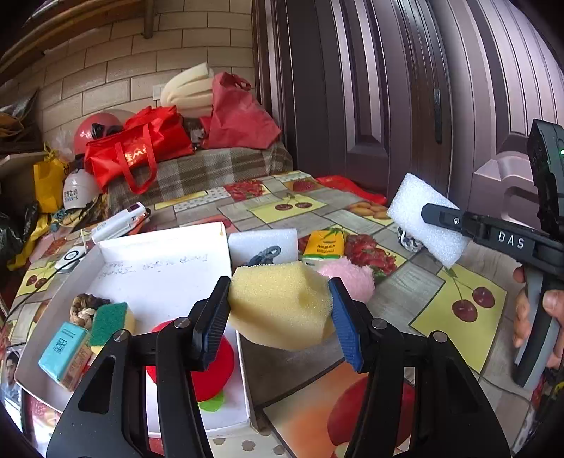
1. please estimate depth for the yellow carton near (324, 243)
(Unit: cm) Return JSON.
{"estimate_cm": 28.4}
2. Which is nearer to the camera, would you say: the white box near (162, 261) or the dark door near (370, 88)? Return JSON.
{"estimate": "white box"}
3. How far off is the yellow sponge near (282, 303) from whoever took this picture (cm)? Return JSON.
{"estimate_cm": 9.6}
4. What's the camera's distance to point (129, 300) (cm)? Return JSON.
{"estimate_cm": 22.0}
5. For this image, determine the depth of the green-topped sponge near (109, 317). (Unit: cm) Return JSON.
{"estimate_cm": 15.6}
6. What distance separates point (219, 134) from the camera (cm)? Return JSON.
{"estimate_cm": 72.6}
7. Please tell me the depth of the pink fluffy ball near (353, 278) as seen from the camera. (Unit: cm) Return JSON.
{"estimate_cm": 19.5}
